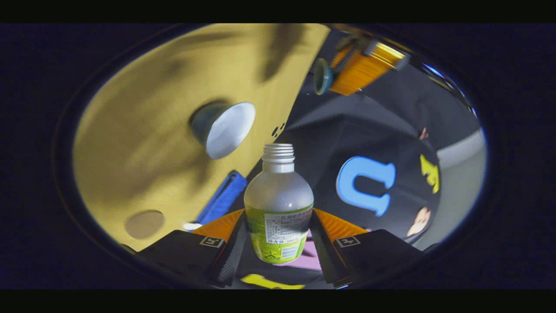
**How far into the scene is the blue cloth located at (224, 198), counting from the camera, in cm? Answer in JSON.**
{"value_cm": 37.1}

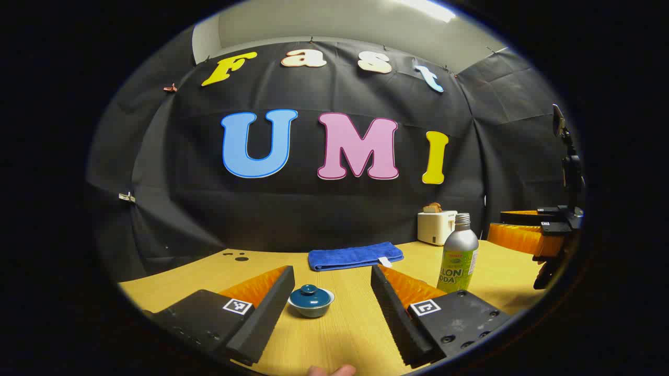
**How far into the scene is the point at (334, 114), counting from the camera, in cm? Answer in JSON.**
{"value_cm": 70.4}

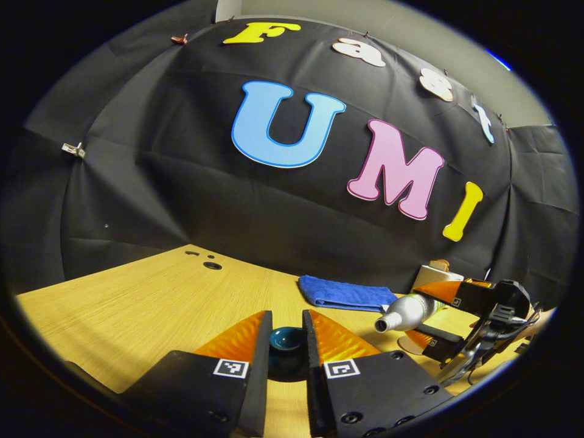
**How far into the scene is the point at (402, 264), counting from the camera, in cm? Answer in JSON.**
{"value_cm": 70.9}

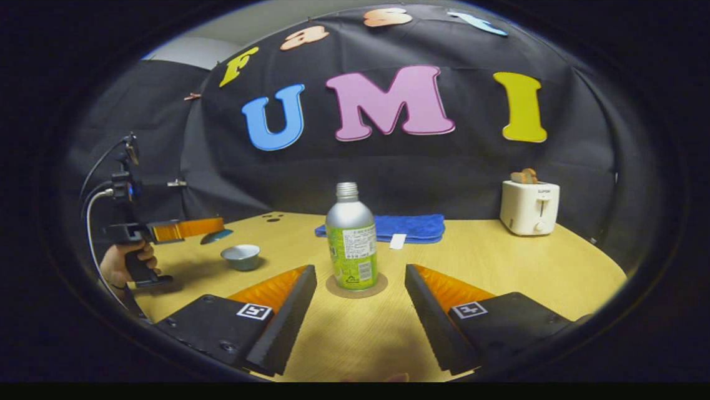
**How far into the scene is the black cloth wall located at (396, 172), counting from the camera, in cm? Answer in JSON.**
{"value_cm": 57.7}

